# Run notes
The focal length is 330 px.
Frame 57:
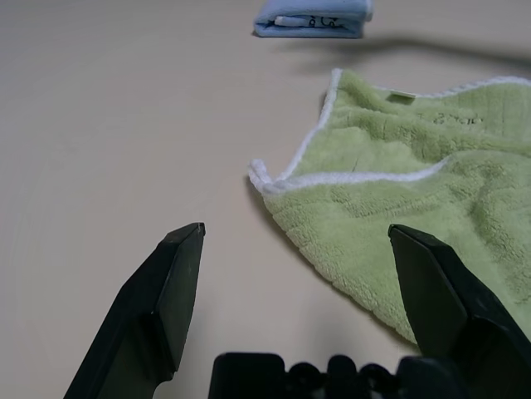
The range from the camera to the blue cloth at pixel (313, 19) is 49.6cm.
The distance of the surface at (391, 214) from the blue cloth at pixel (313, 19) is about 38.7cm.
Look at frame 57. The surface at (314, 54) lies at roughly 46.4cm from the camera.
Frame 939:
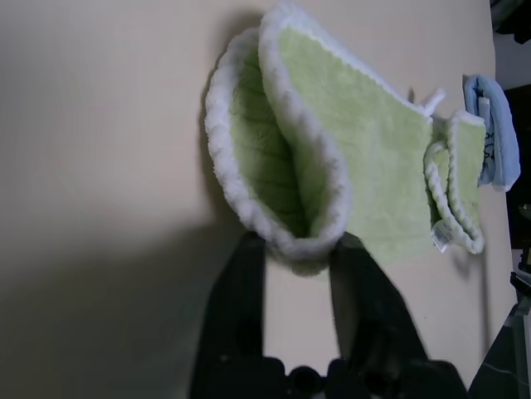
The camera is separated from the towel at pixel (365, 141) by 17.2cm.
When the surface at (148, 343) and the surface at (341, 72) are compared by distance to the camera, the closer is the surface at (148, 343).
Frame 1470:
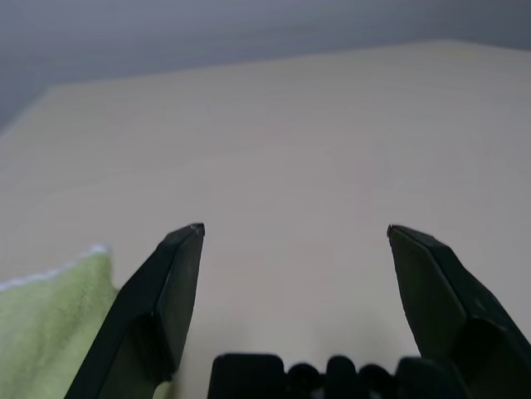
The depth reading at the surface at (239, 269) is 26.9cm.
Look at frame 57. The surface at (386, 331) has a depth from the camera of 19.0cm.
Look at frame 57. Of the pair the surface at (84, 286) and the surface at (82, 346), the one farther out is the surface at (84, 286).
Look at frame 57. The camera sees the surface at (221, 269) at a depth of 22.2cm.
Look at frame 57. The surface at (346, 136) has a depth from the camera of 31.1cm.
